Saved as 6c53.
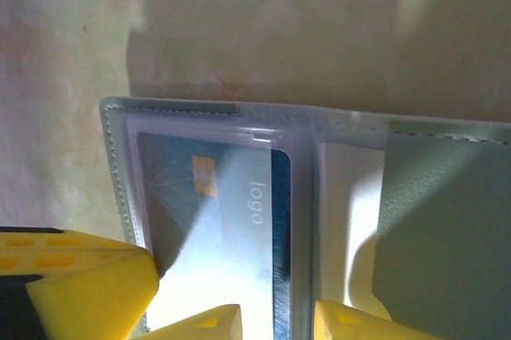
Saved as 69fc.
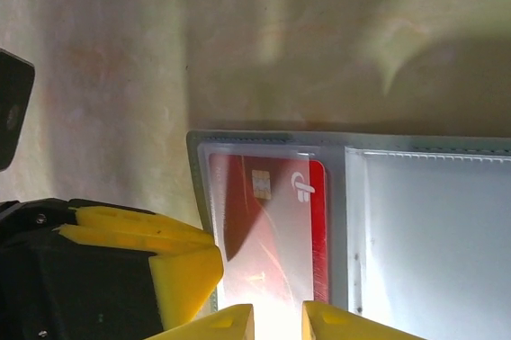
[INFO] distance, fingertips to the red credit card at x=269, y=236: 0.048 metres
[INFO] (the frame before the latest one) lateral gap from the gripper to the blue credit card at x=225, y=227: left: 0.015 metres
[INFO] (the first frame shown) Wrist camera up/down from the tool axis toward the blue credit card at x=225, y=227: up
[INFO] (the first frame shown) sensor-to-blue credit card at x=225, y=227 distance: 0.097 metres
